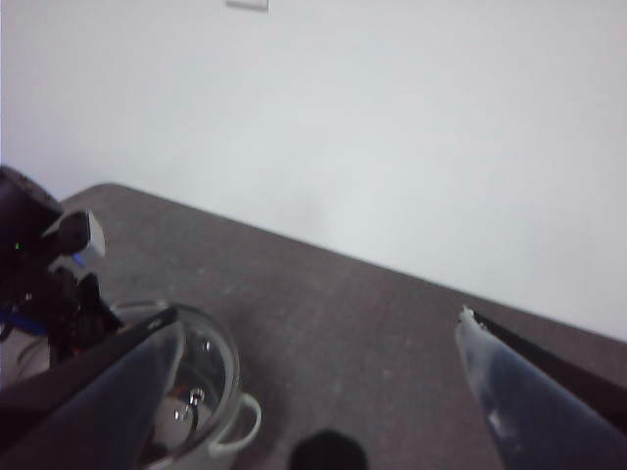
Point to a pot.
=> column 211, row 392
